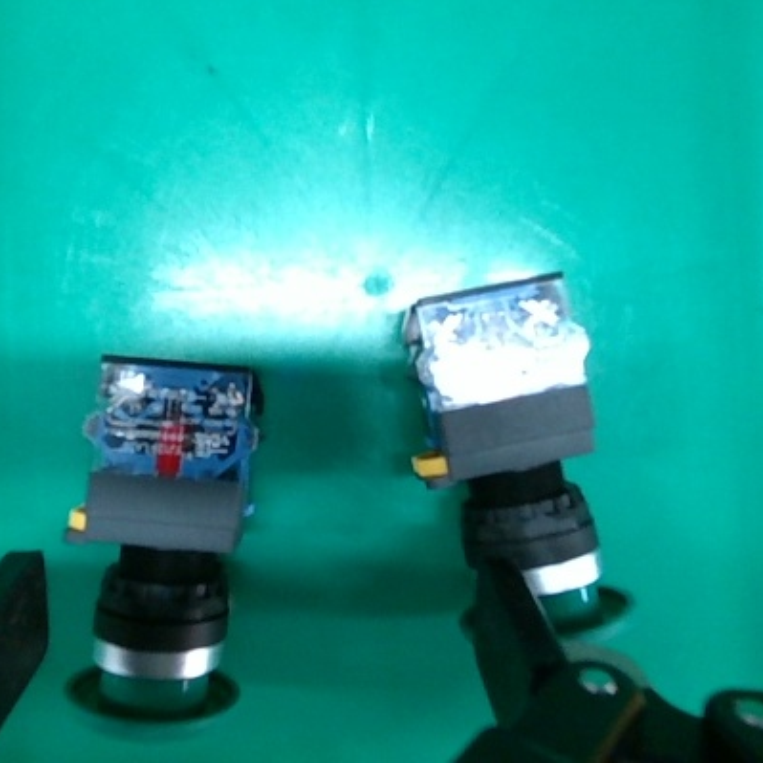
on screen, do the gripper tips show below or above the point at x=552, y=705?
Above
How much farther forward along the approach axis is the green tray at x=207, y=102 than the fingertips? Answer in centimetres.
3.9 centimetres
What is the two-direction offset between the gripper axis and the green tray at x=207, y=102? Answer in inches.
Left 0.7 inches, then up 4.3 inches
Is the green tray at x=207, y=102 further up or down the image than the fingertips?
Up
